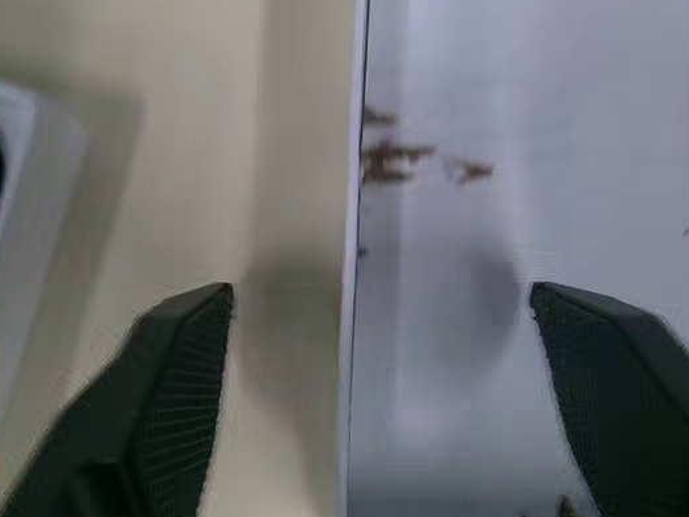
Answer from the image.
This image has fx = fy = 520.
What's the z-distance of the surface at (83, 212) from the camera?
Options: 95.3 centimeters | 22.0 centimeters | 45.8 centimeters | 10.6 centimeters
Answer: 10.6 centimeters
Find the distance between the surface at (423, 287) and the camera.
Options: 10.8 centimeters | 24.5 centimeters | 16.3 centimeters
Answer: 10.8 centimeters
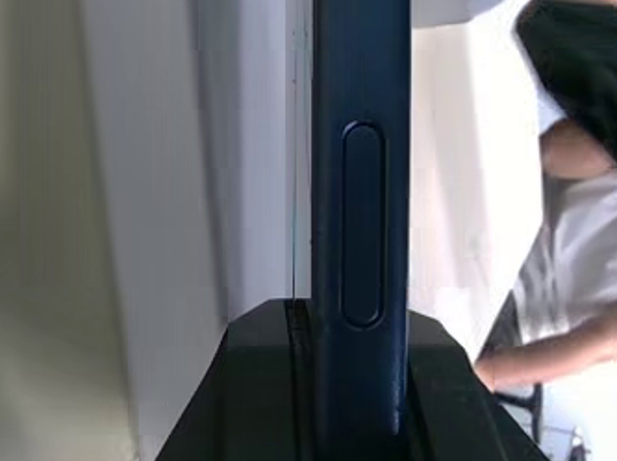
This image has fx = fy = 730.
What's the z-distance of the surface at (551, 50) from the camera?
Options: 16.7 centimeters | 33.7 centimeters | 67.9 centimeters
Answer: 16.7 centimeters
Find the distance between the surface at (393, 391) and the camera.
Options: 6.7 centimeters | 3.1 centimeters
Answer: 6.7 centimeters
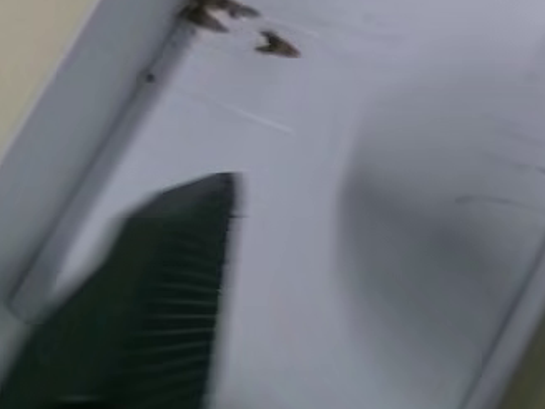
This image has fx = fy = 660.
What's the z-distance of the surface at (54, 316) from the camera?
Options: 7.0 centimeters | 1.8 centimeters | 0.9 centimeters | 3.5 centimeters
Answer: 7.0 centimeters
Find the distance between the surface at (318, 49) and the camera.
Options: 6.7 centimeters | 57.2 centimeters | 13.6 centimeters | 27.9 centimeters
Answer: 13.6 centimeters
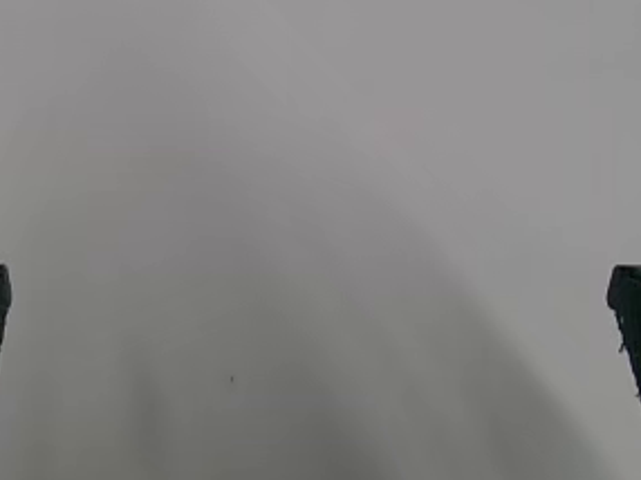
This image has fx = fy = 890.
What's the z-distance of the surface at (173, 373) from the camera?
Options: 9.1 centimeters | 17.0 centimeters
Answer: 17.0 centimeters
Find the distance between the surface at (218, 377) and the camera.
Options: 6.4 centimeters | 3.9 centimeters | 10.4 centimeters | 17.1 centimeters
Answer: 17.1 centimeters
